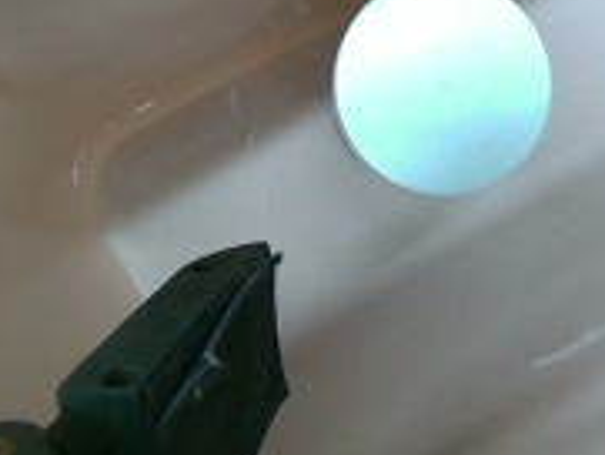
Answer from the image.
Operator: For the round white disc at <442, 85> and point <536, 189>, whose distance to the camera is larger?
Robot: The more distant is point <536, 189>.
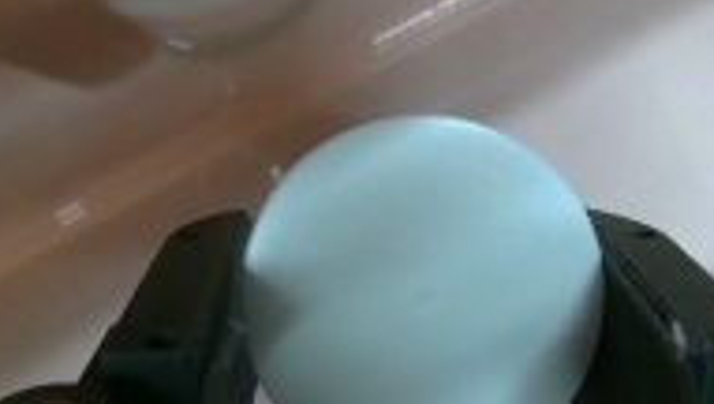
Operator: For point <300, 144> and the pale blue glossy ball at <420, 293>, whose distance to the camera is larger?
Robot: The more distant is point <300, 144>.
